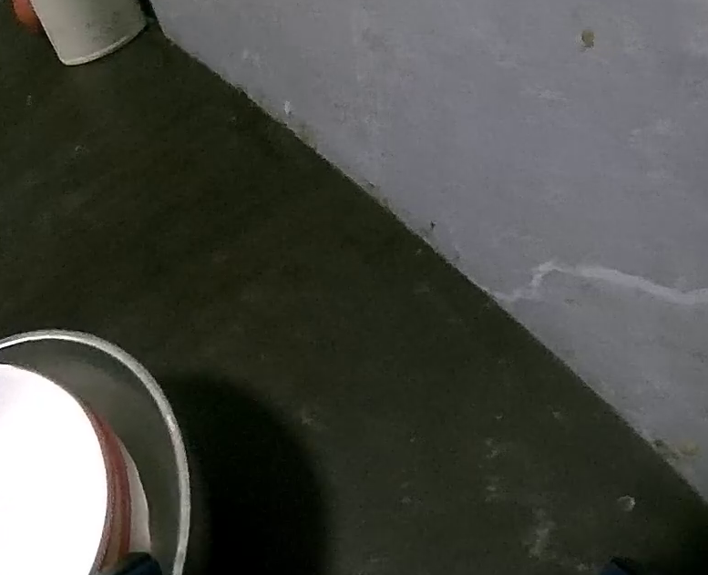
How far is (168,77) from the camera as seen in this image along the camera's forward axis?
0.367 m

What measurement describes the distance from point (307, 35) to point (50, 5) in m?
0.235

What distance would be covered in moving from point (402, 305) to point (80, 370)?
112 mm

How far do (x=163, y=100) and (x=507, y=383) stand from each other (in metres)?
0.247

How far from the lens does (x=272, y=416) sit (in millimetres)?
216

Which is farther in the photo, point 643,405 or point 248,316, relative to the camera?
point 248,316

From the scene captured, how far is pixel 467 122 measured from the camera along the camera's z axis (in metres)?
0.188

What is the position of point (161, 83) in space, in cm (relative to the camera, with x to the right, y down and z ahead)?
(-10.8, -11.8, 36.4)

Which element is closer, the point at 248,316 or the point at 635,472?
the point at 635,472

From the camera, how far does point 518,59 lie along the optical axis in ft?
0.498

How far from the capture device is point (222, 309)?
0.818ft

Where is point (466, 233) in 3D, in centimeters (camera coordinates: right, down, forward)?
(3.8, -1.9, 22.9)

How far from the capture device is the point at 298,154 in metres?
0.297

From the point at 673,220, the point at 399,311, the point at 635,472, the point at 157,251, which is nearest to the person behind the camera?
the point at 673,220

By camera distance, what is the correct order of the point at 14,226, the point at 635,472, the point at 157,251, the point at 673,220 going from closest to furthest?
1. the point at 673,220
2. the point at 635,472
3. the point at 157,251
4. the point at 14,226

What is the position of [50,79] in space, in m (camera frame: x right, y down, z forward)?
(-0.200, -0.144, 0.407)

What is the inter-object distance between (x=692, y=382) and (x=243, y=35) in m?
0.241

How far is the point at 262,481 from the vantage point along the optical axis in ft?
0.663

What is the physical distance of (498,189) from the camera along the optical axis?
19.5cm

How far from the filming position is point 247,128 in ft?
1.044

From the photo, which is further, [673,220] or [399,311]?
[399,311]

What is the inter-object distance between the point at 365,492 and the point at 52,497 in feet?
0.305
